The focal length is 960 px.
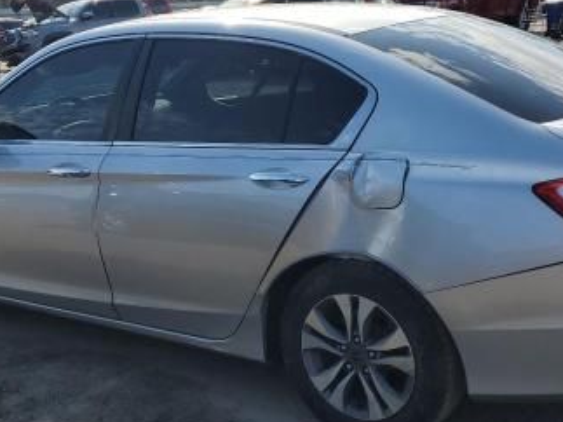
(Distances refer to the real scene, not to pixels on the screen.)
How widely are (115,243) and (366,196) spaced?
124 cm

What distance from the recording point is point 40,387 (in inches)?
167

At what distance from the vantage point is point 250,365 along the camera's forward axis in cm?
438

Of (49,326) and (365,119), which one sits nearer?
(365,119)

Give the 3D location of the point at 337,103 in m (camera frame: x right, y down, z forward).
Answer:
(0.20, -0.39, 3.47)

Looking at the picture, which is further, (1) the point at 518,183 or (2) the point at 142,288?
(2) the point at 142,288

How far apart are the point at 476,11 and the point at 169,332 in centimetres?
2346

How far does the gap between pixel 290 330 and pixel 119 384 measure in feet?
3.45

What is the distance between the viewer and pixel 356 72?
346 centimetres

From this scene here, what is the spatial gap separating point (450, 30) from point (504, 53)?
0.27 meters

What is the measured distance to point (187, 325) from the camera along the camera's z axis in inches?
154

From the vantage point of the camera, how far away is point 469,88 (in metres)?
3.34

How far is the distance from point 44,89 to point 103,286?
1.01m

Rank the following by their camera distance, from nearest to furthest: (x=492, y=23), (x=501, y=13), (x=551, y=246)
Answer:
1. (x=551, y=246)
2. (x=492, y=23)
3. (x=501, y=13)

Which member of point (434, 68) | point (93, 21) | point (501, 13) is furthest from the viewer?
point (501, 13)

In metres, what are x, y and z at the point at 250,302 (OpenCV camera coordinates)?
(-0.12, 0.35, 3.66)

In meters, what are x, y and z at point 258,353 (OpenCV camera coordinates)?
(-0.09, 0.55, 3.73)

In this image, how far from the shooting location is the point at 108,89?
4.18m

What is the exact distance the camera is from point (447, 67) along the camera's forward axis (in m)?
3.49

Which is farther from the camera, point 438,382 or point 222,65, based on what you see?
point 222,65

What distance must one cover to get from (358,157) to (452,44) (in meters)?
0.76

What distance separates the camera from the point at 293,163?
3.47 meters

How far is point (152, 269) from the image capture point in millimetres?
3903
